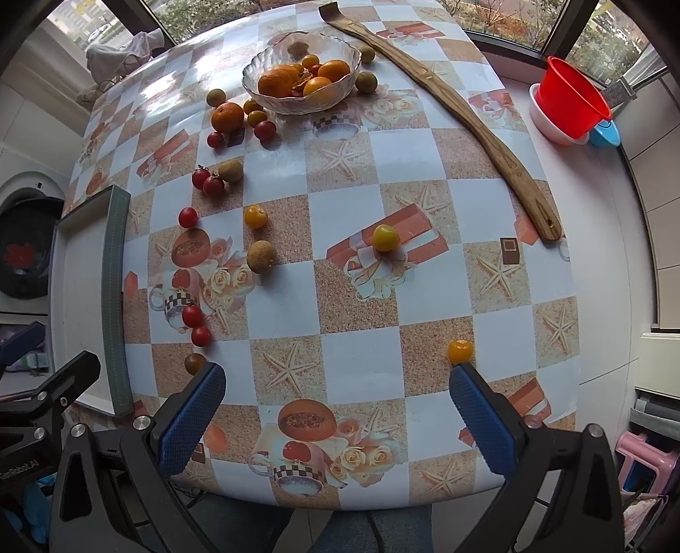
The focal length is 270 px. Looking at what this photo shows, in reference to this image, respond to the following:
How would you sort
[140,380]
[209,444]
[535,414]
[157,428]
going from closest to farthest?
[157,428]
[535,414]
[209,444]
[140,380]

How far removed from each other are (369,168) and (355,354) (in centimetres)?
16.9

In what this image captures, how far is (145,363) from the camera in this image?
23.4cm

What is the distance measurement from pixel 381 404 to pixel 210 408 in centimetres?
15.9

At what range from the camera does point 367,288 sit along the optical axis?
0.222m

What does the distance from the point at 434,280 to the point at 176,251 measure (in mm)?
259

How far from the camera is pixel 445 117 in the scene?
23.6 centimetres

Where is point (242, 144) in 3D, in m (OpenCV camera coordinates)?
(-0.108, -0.147, 0.256)

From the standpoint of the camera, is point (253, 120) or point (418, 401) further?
point (253, 120)

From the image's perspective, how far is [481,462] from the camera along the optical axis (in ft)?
0.587

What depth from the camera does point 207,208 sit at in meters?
0.249

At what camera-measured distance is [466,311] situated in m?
0.210

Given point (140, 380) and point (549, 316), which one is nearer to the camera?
point (549, 316)

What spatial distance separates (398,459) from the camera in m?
0.191

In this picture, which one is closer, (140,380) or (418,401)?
(418,401)

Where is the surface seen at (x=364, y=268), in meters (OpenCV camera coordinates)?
(0.020, -0.007, 0.224)

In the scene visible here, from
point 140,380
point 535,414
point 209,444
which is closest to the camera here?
point 535,414

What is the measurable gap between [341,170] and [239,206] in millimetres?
106

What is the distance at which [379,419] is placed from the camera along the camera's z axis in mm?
203

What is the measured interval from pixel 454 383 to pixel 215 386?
0.323 feet

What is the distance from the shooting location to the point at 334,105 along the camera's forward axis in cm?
23.6

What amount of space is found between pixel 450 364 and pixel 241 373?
188mm

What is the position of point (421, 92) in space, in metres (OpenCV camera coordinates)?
(0.094, -0.213, 0.244)
